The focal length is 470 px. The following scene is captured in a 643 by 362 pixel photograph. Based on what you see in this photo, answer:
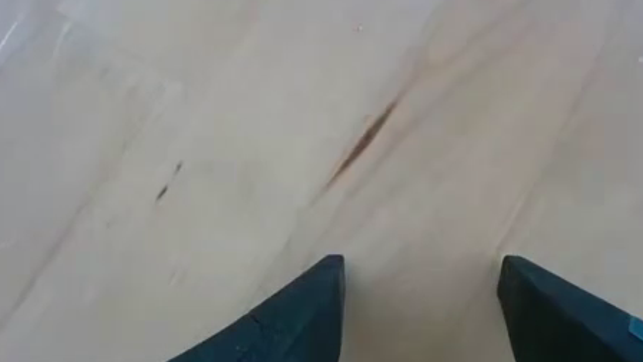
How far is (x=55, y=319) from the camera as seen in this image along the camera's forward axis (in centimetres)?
11.5

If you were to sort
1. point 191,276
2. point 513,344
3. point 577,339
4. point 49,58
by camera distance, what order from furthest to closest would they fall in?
point 49,58 → point 191,276 → point 513,344 → point 577,339

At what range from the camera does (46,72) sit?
0.13 meters

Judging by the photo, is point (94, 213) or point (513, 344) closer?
point (513, 344)

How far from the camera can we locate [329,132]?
0.12 metres

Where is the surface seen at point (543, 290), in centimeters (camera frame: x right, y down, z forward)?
(4.1, 2.0, 8.0)

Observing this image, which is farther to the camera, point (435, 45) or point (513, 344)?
point (435, 45)

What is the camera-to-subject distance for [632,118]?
111mm

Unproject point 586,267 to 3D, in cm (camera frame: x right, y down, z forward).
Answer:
(6.3, 2.1, 10.3)

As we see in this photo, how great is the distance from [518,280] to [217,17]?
0.338ft

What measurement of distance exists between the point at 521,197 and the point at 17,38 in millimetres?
141

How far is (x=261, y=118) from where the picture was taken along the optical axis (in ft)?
0.40

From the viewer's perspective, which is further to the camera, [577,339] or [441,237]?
[441,237]

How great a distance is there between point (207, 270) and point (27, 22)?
0.287ft

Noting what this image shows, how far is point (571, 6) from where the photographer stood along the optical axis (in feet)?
0.40

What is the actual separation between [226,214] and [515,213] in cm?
7.1

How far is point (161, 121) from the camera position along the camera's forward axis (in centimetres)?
12.6

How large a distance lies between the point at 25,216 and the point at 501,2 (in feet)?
0.44

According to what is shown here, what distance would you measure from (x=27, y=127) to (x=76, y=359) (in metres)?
0.06

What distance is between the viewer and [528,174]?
111 millimetres

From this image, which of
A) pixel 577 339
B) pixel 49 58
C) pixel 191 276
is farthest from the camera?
pixel 49 58

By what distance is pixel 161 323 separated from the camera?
11.2 centimetres

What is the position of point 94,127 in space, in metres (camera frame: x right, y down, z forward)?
(-0.058, -0.014, 0.128)
